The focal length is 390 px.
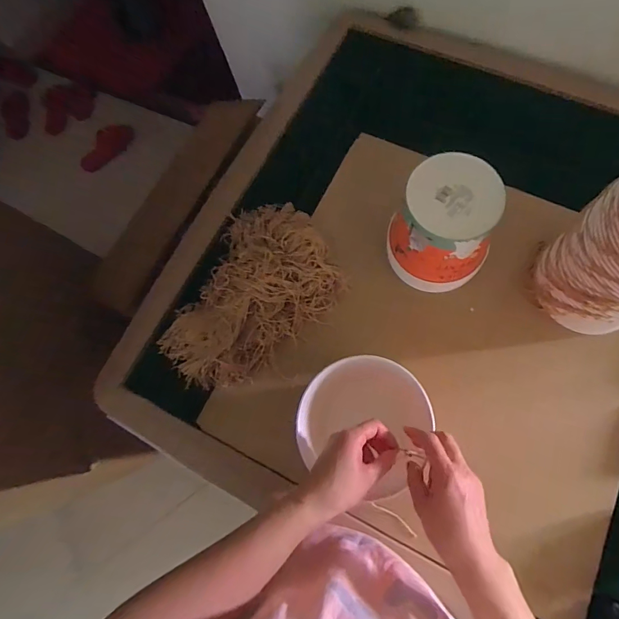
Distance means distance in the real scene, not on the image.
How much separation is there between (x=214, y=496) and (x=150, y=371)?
3.394 ft

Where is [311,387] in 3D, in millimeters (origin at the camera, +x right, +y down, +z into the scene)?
(6, 94, 497)

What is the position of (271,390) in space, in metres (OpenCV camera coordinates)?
(-0.055, 0.122, 0.634)

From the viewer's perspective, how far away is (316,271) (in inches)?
23.92

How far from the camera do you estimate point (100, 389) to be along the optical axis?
64.4 cm

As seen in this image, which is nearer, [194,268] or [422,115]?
[194,268]

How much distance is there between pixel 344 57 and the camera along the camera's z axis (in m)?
0.752

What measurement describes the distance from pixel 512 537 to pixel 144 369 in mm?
608

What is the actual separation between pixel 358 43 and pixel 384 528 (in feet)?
2.859

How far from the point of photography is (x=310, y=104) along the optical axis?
0.729 m

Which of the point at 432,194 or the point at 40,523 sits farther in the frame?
the point at 40,523

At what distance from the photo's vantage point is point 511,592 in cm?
34.9

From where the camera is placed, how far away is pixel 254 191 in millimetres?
710

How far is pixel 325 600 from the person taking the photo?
13.32 inches

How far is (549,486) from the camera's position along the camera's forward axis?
1.850ft

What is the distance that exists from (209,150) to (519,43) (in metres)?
0.783

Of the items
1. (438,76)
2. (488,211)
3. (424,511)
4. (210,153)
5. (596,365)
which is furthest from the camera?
(210,153)

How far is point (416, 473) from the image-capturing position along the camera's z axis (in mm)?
431

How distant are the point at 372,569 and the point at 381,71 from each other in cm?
84.7

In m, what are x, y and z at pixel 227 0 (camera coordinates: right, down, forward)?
(-0.212, -0.825, 1.014)

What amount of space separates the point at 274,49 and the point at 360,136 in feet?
2.132

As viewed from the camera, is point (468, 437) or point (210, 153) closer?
point (468, 437)

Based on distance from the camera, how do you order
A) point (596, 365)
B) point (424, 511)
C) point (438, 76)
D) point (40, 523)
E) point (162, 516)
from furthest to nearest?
point (162, 516), point (40, 523), point (438, 76), point (596, 365), point (424, 511)
